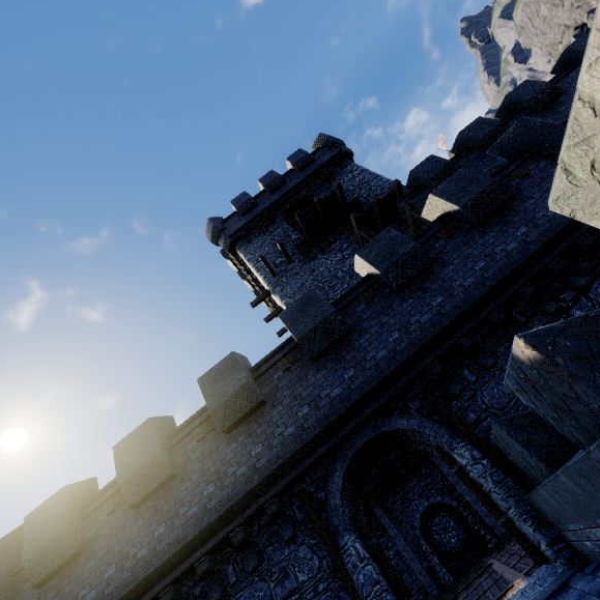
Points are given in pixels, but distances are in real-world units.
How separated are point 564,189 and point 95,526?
11.8m

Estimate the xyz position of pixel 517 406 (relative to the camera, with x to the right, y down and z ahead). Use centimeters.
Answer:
(468, 229, 717)

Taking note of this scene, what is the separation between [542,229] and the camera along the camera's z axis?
8.74 m

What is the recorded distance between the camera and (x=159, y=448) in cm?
879

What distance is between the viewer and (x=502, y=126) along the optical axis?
14860 mm

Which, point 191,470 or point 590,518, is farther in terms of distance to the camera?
point 191,470

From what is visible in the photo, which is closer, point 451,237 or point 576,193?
point 576,193

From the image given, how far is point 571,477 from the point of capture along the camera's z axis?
3635mm

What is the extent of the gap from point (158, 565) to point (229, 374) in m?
4.53

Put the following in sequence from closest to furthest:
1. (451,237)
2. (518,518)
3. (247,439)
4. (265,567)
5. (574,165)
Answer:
(574,165)
(518,518)
(265,567)
(247,439)
(451,237)

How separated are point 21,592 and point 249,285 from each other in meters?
20.5

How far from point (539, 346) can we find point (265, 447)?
22.3ft

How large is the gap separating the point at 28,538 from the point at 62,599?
6.11ft

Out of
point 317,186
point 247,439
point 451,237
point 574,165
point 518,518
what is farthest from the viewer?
point 317,186

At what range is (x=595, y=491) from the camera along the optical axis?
3381 millimetres

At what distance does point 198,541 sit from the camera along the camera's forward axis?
25.0ft

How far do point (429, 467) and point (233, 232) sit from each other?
20.6m

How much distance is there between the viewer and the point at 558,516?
503cm

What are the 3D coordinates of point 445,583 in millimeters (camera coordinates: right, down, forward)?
(8263, 16193, 18925)

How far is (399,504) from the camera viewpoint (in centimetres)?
2200

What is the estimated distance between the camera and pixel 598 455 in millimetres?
2856

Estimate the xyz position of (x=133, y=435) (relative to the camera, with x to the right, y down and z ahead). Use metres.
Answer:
(-4.72, 3.83, 9.30)

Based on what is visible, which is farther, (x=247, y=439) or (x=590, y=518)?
(x=247, y=439)
